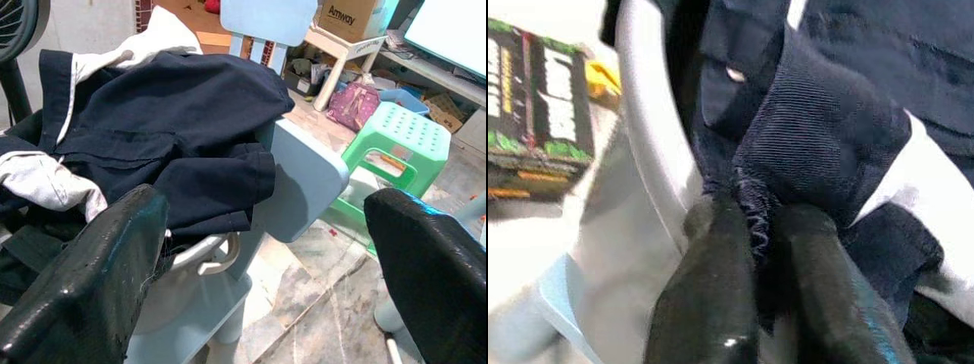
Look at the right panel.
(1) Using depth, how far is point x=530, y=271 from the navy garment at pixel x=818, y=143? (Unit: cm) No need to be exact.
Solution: Approximately 65 cm.
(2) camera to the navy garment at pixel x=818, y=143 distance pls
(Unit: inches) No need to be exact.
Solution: Approximately 4 in.
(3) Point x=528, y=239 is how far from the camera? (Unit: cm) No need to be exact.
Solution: Approximately 66 cm.
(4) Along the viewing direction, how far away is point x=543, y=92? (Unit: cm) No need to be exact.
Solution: Approximately 62 cm.
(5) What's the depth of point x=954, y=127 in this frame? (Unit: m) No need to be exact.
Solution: Approximately 0.19 m.
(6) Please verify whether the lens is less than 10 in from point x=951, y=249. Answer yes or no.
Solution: Yes.
